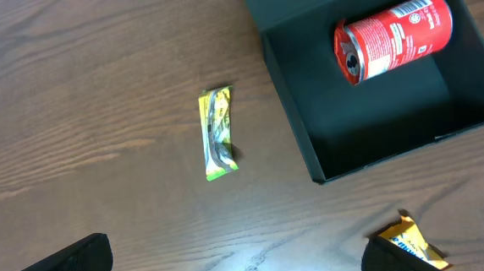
**how far from the box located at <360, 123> are the gripper tips right now
A: 31 centimeters
B: 48 centimeters
C: 75 centimeters
D: 20 centimeters**
A

**whats the distance gripper tips -> the green packet located at <214, 100>
A: 28 centimeters
B: 61 centimeters**
A

**Tell me the sideways offset of the yellow snack packet located at <403, 235> relative to the end effector.
A: 20 centimeters left
B: 20 centimeters right**
B

